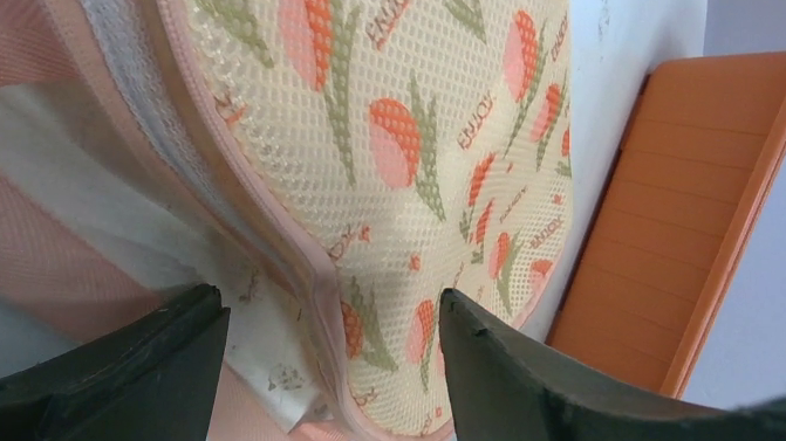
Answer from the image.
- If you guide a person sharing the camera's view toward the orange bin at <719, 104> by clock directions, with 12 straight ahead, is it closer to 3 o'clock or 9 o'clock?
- 3 o'clock
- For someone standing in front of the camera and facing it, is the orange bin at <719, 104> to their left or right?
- left
